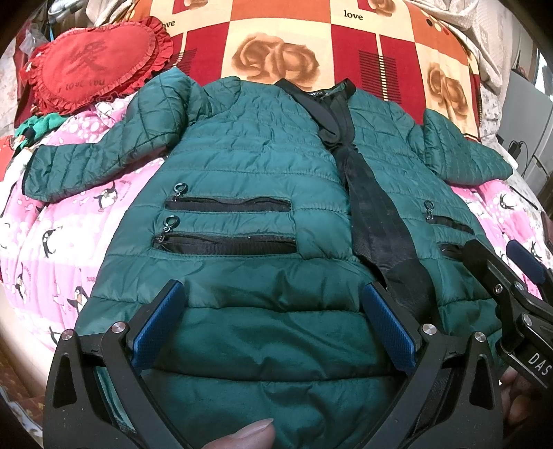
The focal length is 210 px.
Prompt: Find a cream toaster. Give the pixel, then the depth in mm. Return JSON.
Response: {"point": null, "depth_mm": null}

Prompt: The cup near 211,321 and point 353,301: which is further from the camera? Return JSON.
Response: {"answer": null}

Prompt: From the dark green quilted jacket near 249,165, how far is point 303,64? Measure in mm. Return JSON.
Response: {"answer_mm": 375}

